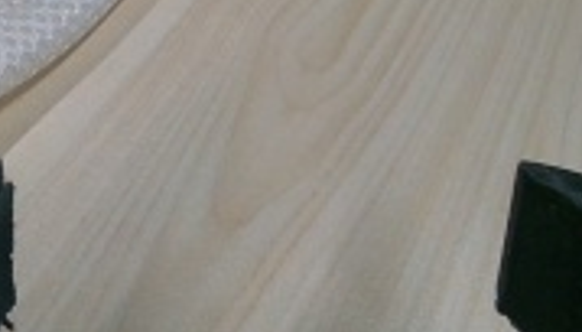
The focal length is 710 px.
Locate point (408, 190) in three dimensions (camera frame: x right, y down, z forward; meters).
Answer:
(0.026, 0.005, 0.164)

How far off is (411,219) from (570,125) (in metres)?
0.057

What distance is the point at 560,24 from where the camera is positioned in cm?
21.2

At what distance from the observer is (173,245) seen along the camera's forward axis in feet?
0.463

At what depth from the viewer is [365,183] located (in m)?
0.162

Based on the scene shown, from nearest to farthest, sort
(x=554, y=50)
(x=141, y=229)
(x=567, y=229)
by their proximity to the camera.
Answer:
(x=567, y=229) → (x=141, y=229) → (x=554, y=50)

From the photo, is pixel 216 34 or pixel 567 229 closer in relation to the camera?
pixel 567 229

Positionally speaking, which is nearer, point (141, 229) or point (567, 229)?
point (567, 229)

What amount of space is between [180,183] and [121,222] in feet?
0.052

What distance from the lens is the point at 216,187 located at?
15.2 centimetres

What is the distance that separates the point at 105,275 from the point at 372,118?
0.076m

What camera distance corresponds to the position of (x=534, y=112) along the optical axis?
188 millimetres

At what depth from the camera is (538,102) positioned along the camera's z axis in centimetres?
19.1

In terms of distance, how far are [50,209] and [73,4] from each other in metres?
0.056

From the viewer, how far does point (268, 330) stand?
0.136 metres

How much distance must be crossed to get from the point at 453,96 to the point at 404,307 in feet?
0.207

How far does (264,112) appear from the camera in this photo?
168 millimetres

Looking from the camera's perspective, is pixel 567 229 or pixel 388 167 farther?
pixel 388 167

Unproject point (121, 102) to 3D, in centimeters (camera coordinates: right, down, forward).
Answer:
(-3.9, -1.5, 15.9)

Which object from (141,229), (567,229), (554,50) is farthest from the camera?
(554,50)

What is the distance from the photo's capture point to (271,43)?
0.181 meters

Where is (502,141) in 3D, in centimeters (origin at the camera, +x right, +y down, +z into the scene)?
(5.0, -0.6, 18.0)

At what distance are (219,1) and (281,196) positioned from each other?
6.2cm
